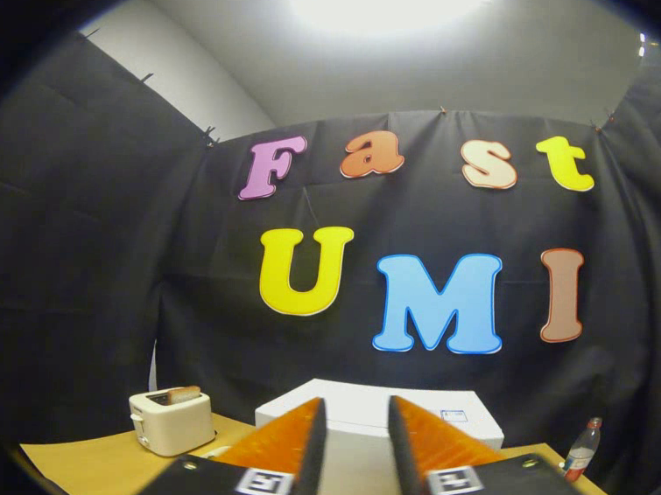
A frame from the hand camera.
camera-to-white microwave at column 363, row 449 distance:
321 millimetres
far object the cream toaster at column 172, row 420 vs point column 337, row 379:
point column 337, row 379
more distant of point column 196, row 205 / point column 364, row 252:
point column 196, row 205
point column 308, row 129 camera depth:
1125 millimetres
z offset point column 250, row 108 from point column 433, row 350:
1435 millimetres
estimated 3D distance, point column 308, row 129 to the white microwave at column 363, row 449:
1227 millimetres
point column 189, row 175 observed depth:
1170 millimetres
